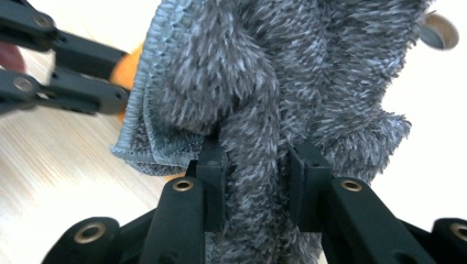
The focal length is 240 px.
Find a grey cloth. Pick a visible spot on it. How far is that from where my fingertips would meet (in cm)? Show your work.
Where the fingertips would meet: pixel (252, 145), depth ≈ 11.2 cm
Grey cloth: pixel (275, 70), depth ≈ 8.1 cm
Forward = object depth - fingertip depth = 8.1 - 11.2 = -3.1 cm
Right of the fingertips ≈ 0.6 cm
Down from the fingertips ≈ -2.7 cm
Straight-line distance = √(forward² + right² + down²) = √((-3.1)² + 0.6² + (-2.7)²) = 4.2 cm
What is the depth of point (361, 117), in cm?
8.6
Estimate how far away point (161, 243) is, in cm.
4.9
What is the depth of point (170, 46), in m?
0.072
